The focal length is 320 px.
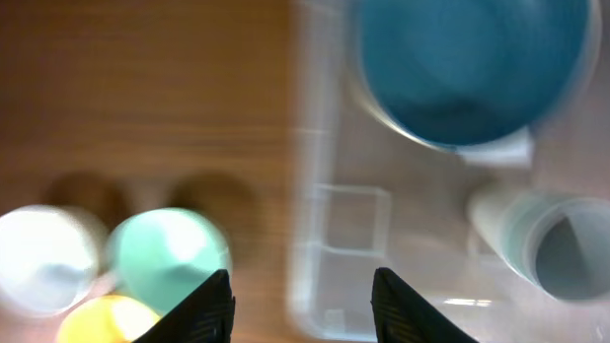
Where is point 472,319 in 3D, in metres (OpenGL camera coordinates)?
(0.200, -0.177, -0.378)

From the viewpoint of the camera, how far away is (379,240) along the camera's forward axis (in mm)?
372

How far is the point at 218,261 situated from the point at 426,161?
26.8cm

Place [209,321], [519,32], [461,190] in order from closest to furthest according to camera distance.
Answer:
[209,321], [519,32], [461,190]

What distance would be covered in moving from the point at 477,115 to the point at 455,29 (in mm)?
90

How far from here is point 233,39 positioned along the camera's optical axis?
1.161 ft

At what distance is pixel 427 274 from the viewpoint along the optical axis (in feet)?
1.225

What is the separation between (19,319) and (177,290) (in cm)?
22.2

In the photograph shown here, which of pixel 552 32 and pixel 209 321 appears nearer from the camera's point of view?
pixel 209 321

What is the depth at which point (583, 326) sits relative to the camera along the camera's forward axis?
14.67 inches

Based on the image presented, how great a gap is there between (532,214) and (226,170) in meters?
0.301

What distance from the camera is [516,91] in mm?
302

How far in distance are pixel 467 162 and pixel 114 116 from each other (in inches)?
16.00

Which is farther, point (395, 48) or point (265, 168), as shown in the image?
point (265, 168)

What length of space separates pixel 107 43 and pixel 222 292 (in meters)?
0.386

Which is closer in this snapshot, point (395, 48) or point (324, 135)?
point (395, 48)

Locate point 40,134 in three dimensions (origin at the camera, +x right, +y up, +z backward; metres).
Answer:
(-0.312, 0.044, -0.376)

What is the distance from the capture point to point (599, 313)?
0.370 metres

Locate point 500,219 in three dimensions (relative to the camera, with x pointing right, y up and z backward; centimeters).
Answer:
(17.9, -4.4, -29.0)

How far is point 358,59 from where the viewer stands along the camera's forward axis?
1.149 ft

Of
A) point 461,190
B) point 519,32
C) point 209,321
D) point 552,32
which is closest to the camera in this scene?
point 209,321

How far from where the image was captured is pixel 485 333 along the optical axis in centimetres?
37.9

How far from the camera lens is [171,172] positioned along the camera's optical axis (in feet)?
1.227
